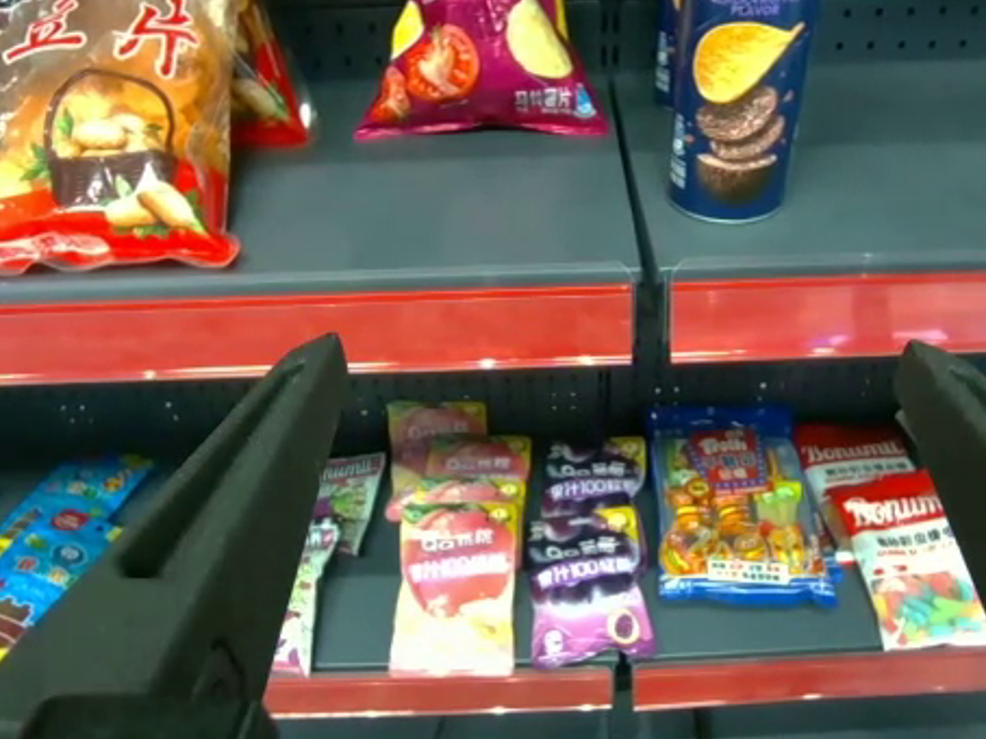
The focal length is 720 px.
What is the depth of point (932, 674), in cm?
64.9
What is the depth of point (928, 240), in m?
0.367
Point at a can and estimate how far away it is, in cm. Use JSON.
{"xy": [743, 27], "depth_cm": 32.7}
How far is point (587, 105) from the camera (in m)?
0.478
